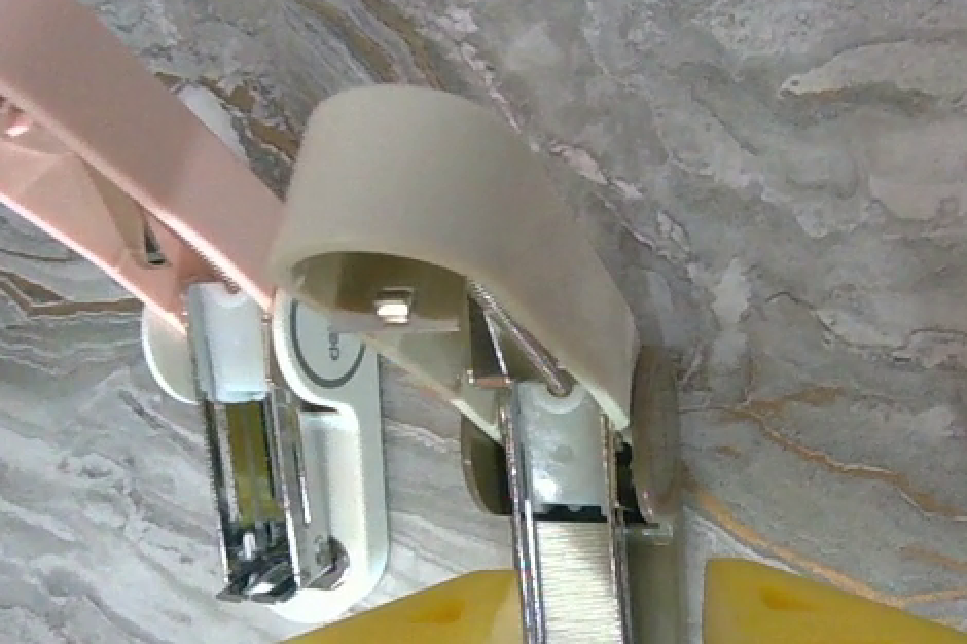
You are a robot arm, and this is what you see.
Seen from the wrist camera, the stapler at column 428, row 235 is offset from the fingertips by 1.5 cm left.
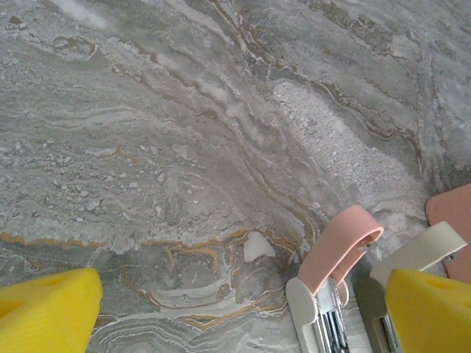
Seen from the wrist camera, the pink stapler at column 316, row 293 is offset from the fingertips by 4.2 cm right.
